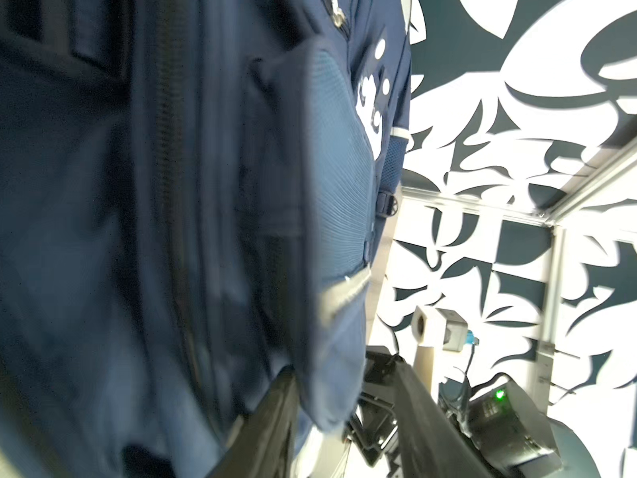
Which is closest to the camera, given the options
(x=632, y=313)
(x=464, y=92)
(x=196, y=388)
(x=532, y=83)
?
(x=196, y=388)

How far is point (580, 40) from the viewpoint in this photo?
11.45 inches

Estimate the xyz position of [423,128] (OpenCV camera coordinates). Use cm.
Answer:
(22.5, -22.0, 54.6)

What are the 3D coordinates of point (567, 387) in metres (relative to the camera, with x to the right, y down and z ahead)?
(0.628, 0.351, 0.629)

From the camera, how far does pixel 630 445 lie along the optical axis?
568 mm

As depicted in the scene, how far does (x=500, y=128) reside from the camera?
0.47 metres

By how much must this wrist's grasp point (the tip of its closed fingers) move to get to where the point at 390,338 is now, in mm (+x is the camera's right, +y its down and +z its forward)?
(218, 239, 723)

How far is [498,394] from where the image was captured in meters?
0.24

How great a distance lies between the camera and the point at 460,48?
13.87 inches

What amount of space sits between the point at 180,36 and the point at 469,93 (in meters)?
0.49

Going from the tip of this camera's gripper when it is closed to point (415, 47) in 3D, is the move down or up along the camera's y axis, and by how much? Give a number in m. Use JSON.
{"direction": "up", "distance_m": 0.311}

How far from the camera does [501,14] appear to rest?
29.6 centimetres

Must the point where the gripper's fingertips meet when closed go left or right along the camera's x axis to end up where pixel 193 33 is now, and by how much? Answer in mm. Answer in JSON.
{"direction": "left", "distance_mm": 38}

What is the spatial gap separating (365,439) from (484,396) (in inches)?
4.93

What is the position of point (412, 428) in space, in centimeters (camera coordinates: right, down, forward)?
(2.7, 4.9, 7.4)

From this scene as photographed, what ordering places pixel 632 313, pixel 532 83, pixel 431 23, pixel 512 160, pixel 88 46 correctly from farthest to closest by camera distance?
pixel 632 313, pixel 512 160, pixel 532 83, pixel 431 23, pixel 88 46

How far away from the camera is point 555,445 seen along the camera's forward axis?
22.6 cm

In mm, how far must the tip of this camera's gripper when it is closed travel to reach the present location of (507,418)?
234

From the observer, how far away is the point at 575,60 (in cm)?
31.4

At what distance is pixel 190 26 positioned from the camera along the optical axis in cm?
6.4

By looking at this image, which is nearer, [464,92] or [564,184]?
[464,92]

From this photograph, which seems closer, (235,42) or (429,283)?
(235,42)

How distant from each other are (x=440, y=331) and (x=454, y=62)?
14.30 inches

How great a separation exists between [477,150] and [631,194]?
1.082 feet

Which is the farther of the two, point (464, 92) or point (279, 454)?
point (464, 92)

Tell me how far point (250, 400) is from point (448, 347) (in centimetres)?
21.3

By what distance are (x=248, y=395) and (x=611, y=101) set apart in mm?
566
